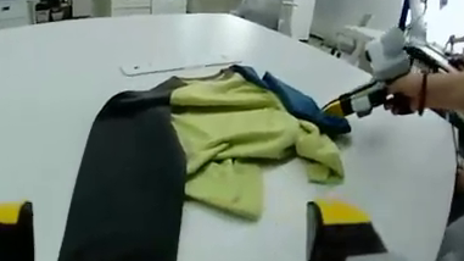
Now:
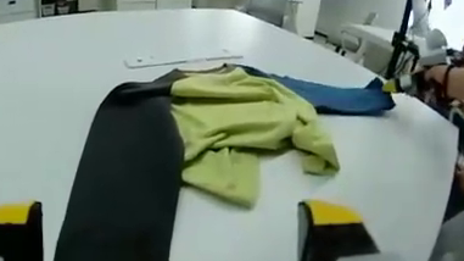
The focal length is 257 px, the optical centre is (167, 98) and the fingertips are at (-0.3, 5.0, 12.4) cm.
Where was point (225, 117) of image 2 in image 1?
[227, 126]
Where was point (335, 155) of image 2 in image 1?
[340, 163]
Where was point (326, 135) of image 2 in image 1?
[330, 144]
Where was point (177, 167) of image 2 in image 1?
[179, 180]
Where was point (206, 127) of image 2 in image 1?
[208, 137]
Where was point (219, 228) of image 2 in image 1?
[225, 243]
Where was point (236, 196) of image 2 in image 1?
[240, 209]
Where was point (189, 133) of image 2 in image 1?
[190, 144]
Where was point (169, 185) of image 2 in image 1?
[172, 200]
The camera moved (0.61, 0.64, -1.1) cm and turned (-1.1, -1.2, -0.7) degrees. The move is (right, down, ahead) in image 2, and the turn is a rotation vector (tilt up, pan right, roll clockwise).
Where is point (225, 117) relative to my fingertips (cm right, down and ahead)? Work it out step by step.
Same point in image 1: (227, 126)
Lens distortion: small
Without the rotation = (227, 126) rotated by (1.1, 1.2, 0.7) degrees = (232, 122)
Parallax in x = 232 - 225 = 7 px, too small to triangulate
Depth ~ 36.4 cm
Right of the camera ~ 8.4 cm
Down from the camera ~ 2.7 cm
From the fingertips = (right, down, depth) - fingertips = (8.4, 2.7, 36.4) - (-0.3, 5.0, 12.4) = (8.7, -2.3, 24.0) cm
If I closed now, would that point be between the fingertips? no
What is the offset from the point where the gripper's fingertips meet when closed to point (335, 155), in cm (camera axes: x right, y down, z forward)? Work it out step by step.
Same point in image 1: (340, 163)
Lens distortion: too large to triangulate
Depth ~ 26.6 cm
Right of the camera ~ 21.0 cm
Down from the camera ~ 7.1 cm
From the fingertips = (right, down, depth) - fingertips = (21.0, 7.1, 26.6) - (-0.3, 5.0, 12.4) = (21.3, 2.1, 14.2) cm
If I closed now, would that point be between the fingertips? no
